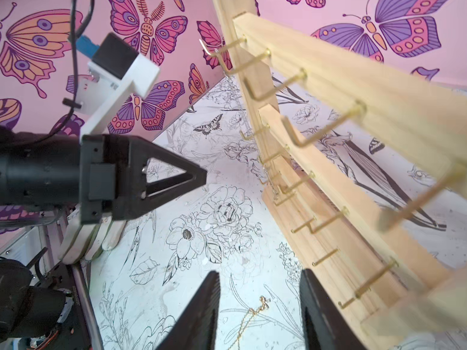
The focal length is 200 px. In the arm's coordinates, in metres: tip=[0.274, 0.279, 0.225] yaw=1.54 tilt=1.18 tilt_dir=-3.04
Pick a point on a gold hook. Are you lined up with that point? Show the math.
Gold hook: at (301, 75)
Where the gripper would land, going straight down: (311, 323)
Offset right in the picture ≈ 0.035 m (measured in the arm's xy plane; from this camera angle, the point appears left of the landing spot)
Offset up in the picture ≈ 0.084 m
Picture right, in the arm's axes = (cos(yaw), sin(yaw)) = (cos(1.54), sin(1.54)) = (0.031, 1.000)
Picture up, in the arm's axes = (-sin(yaw), cos(yaw)) = (-1.000, 0.031)
Move = offset right · picture right + offset up · picture up = 0.035 · (0.031, 1.000) + 0.084 · (-1.000, 0.031) = (-0.083, 0.038) m
Target = tip + move = (0.274, 0.279) + (-0.083, 0.038) = (0.191, 0.317) m
Length of the move = √((-0.083)² + 0.038²) = 0.091 m
Lined up (within 0.02 m)? 0.091 ≥ 0.02, so no
